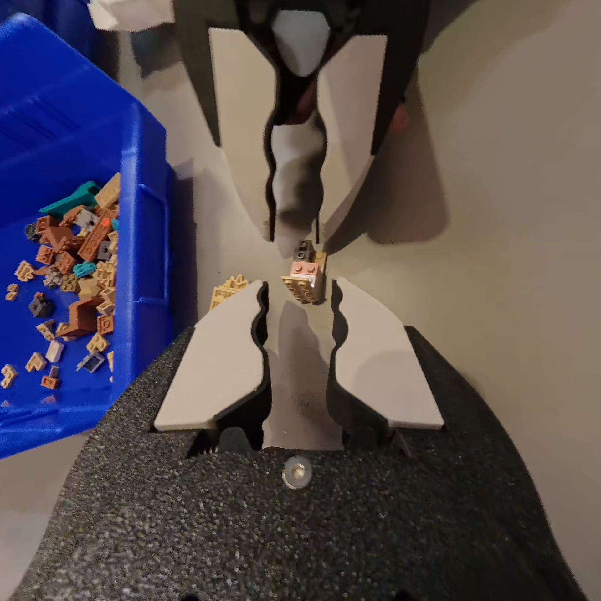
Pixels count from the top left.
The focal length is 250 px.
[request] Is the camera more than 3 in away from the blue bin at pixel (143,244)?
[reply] Yes
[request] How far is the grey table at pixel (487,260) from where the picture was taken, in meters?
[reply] 0.144 m
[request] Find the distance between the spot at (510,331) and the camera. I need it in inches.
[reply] 5.3 in
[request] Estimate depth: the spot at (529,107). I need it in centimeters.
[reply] 14.9 cm
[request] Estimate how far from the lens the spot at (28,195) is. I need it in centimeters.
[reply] 24.1 cm
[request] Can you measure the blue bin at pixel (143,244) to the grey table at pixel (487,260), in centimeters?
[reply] 20.8 cm
